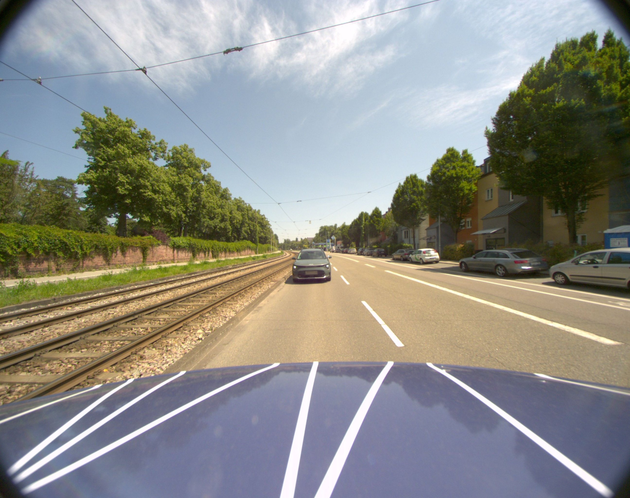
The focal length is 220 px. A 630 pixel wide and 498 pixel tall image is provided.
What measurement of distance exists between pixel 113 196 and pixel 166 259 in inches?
288

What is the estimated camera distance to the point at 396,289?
8503 mm

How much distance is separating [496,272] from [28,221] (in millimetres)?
35880

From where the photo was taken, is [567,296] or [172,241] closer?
[567,296]

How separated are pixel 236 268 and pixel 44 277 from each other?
433 inches

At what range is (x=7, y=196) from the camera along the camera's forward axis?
17.9 metres

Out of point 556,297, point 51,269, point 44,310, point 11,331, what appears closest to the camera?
point 11,331

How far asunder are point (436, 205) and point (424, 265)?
24.0 ft

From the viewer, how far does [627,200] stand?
12764 millimetres

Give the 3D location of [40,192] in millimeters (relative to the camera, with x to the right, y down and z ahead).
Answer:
(-23714, -5096, 19053)

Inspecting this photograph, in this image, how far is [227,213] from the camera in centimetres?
4338

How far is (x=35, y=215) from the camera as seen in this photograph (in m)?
19.4

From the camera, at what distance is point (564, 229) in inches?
640

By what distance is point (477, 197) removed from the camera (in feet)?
82.4

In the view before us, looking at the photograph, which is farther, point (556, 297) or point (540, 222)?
point (540, 222)

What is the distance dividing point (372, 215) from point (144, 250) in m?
45.2

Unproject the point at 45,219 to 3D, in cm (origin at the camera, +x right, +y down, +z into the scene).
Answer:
(-2494, -295, 2040)

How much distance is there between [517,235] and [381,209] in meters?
36.0

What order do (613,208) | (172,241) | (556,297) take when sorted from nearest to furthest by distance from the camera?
(556,297)
(613,208)
(172,241)

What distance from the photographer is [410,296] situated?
7339mm

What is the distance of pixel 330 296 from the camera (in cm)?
780

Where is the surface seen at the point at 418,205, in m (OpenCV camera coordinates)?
(15.00, -6.70, 32.48)

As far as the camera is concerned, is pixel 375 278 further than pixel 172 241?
No
